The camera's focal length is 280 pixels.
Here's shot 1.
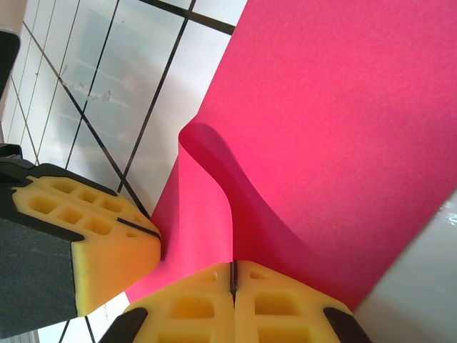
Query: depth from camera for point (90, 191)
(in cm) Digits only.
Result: 13.8
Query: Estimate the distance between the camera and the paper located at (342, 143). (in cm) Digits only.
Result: 8.0
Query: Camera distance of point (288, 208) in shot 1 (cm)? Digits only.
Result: 9.0
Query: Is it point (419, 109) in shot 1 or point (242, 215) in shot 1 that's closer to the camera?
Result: point (419, 109) in shot 1
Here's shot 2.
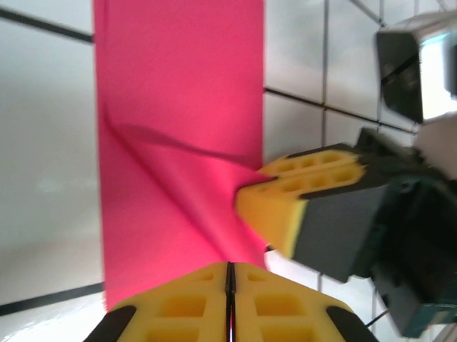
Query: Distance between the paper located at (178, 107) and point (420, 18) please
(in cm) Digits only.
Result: 11.4
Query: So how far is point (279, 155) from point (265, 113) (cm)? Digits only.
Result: 2.9
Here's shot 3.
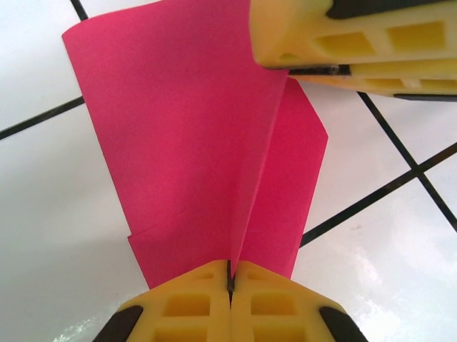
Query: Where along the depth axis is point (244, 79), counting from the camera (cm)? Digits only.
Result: 13.1
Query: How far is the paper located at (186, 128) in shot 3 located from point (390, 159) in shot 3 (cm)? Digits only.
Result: 9.3
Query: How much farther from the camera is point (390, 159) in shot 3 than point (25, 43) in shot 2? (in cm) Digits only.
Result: 2.9
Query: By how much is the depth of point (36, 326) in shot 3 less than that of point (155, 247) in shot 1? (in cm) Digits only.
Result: 2.7
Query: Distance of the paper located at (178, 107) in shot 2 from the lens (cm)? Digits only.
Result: 13.7
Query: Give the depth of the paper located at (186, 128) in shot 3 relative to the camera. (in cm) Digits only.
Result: 12.4
